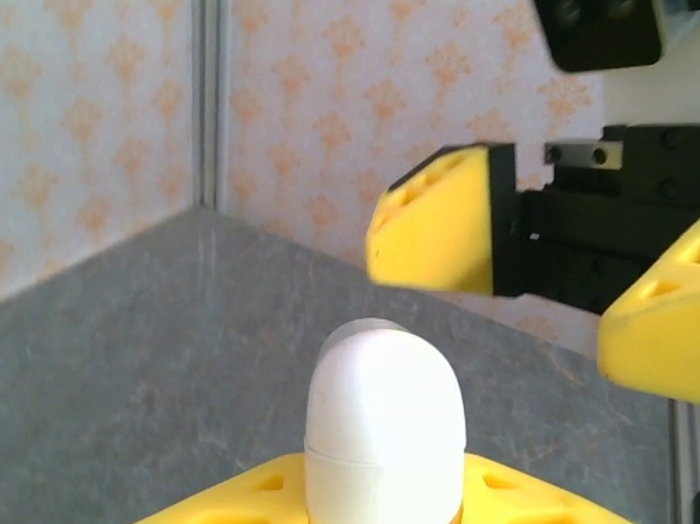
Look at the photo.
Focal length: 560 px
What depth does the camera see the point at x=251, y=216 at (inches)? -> 35.6 inches.
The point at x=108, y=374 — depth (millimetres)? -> 544 millimetres.
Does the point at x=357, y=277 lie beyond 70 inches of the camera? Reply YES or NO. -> NO.
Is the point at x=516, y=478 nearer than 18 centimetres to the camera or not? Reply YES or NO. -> YES.
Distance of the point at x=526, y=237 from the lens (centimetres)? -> 21.9 centimetres.
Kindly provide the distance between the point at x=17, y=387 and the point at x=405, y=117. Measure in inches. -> 20.6 inches.
